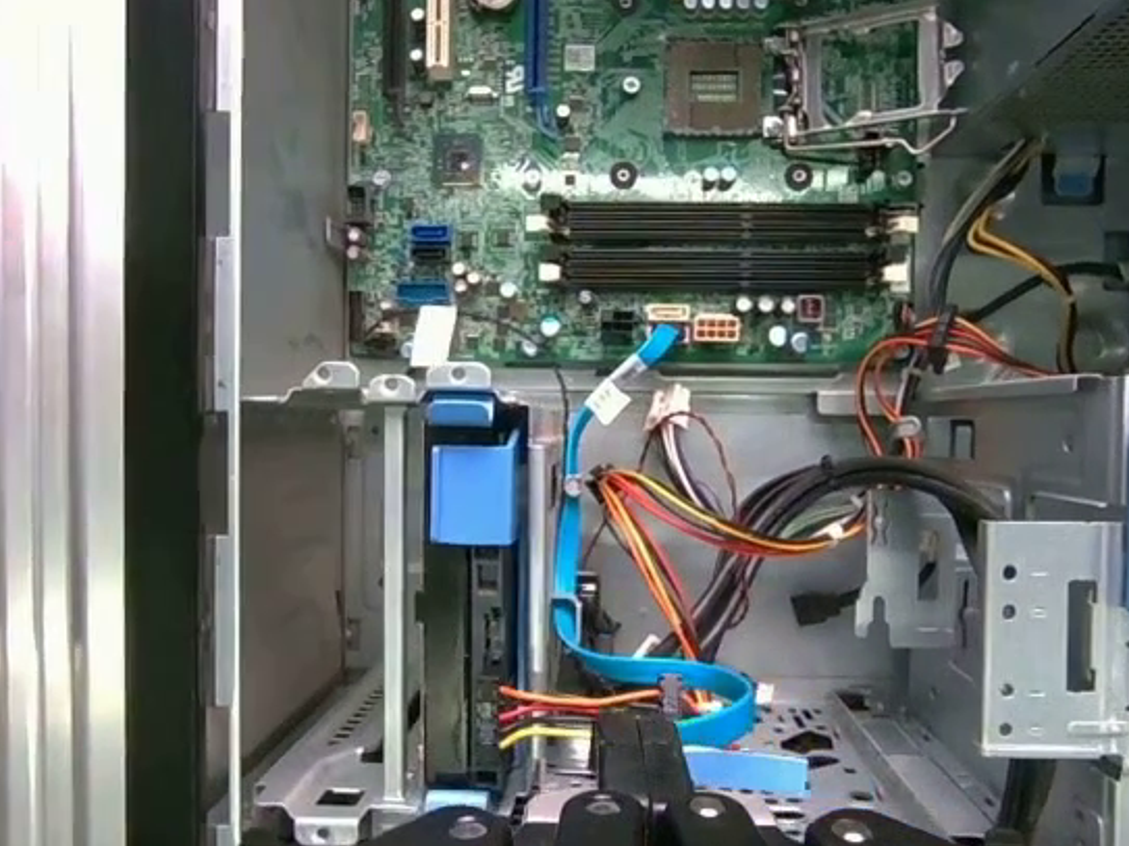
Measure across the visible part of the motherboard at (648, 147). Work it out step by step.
Actual size ≈ 24.0 cm
Opposite edges: (350, 147), (913, 147)
Size in the image = 913 - 350 = 563 px
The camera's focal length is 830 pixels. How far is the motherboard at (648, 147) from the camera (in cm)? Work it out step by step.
Depth = focal length × actual size / size in the image = 830 × 24.0 / 563 = 35.4 cm
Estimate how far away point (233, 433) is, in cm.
20.9
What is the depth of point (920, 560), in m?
0.31
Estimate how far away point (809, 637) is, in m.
0.37
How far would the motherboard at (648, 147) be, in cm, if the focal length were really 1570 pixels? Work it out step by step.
Depth = focal length × actual size / size in the image = 1570 × 24.0 / 563 = 66.9 cm
